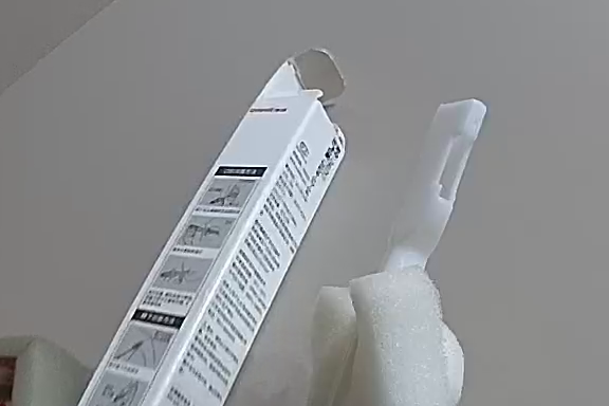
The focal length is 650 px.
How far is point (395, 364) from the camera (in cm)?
10.8
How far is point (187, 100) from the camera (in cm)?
29.0
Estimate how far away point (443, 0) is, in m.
0.286
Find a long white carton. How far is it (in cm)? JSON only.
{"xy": [164, 379], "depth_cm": 16.1}
